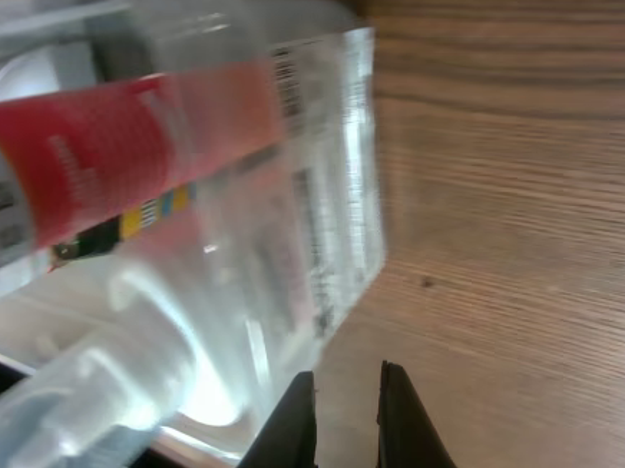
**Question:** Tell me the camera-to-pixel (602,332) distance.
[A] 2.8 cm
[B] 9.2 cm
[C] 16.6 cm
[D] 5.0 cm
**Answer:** C

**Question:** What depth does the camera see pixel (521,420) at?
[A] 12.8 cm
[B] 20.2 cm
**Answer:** B

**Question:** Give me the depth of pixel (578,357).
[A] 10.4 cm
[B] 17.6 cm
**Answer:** B

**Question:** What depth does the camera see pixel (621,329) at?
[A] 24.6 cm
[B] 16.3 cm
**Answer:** B

